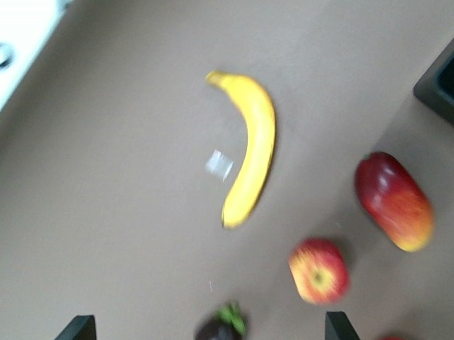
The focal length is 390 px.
I'm teleoperating. How do I nudge the gripper in its own frame to get to the banana, in cm? Use a full sentence.
That's 1.8 cm to the right, 13.5 cm up and 30.5 cm forward.

How far forward must the end effector still travel before its fingertips draw level with the apple at pixel (316, 263), in cm? Tell me briefly.
27.3 cm more.

Before grasping the apple at pixel (316, 263), does the gripper need to go left? (yes/no)
No

